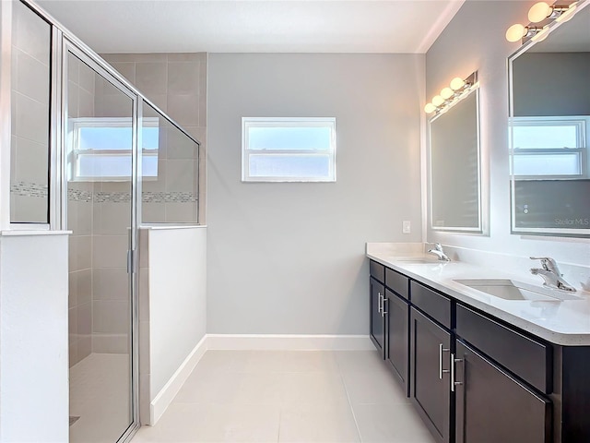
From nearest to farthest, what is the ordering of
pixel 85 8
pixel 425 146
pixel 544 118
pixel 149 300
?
pixel 544 118, pixel 149 300, pixel 85 8, pixel 425 146

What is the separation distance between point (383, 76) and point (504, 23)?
1268mm

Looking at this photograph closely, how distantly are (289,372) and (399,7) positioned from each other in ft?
9.23

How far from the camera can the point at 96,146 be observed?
1.76m

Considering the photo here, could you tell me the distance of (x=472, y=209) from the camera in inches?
90.1

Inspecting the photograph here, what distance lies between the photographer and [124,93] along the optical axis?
1.88 m

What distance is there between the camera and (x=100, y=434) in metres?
1.63

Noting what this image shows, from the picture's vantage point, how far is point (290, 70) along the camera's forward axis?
3.13m

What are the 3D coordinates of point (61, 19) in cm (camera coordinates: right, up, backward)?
(-179, 154, -261)

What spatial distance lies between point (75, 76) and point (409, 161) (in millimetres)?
2618

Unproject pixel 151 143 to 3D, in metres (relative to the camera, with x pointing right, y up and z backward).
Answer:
(-0.93, 0.51, -2.23)

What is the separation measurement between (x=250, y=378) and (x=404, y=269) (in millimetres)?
1399

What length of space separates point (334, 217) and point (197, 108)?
1.60m

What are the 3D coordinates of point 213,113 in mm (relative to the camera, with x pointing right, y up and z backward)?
(-749, 985, -3133)

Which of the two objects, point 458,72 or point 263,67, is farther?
point 263,67

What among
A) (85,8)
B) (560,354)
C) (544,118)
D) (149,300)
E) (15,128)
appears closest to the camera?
(560,354)

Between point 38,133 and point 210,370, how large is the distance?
2074 millimetres

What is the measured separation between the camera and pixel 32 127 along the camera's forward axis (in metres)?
1.23

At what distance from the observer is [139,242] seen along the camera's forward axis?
1.95 m

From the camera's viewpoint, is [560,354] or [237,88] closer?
[560,354]

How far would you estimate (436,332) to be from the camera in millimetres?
1610

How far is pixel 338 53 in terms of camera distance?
3127mm

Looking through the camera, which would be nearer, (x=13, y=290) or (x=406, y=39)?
(x=13, y=290)
